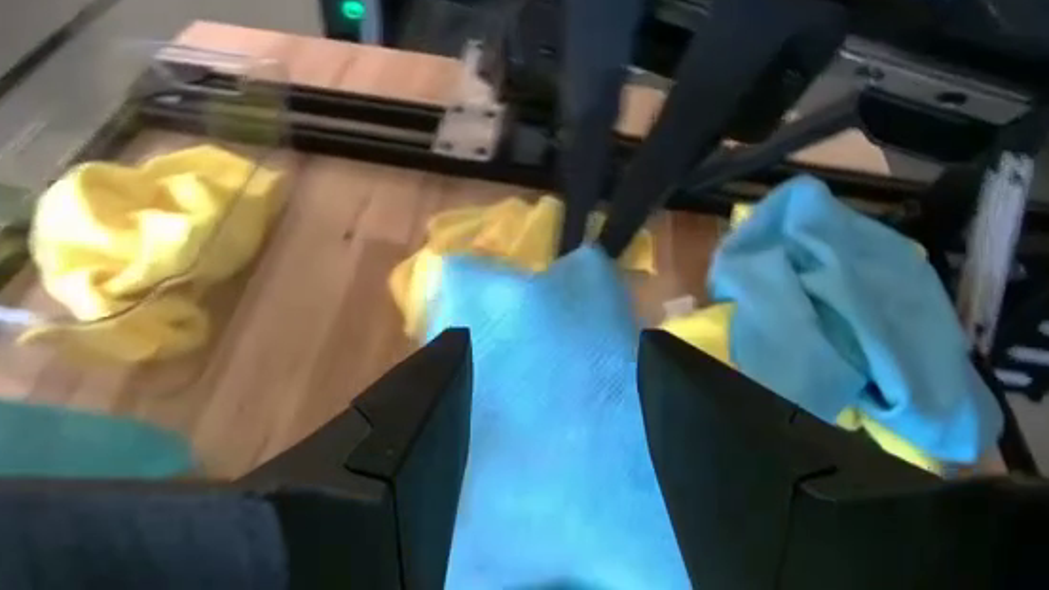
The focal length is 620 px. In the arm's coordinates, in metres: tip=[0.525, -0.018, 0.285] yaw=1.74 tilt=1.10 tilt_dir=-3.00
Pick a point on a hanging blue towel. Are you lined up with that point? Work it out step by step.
Hanging blue towel: pixel (549, 380)
Spot straight below the gripper: (554, 404)
Gap right in the image ~ 0.000 m
Gap up in the image ~ 0.005 m
Image right, in the arm's axes = (cos(yaw), sin(yaw)) = (cos(1.74), sin(1.74)) = (-0.168, 0.986)
Image up, in the arm's axes = (-sin(yaw), cos(yaw)) = (-0.986, -0.168)
Move = gap right * image right + gap up * image up = 0.000 * (-0.168, 0.986) + 0.005 * (-0.986, -0.168) = (-0.005, -0.001) m
New position = tip + move = (0.525, -0.018) + (-0.005, -0.001) = (0.520, -0.019) m
Length of the move = sqrt((-0.005)**2 + (-0.001)**2) = 0.005 m
Lined up (within 0.02 m)? 0.005 < 0.02, so yes
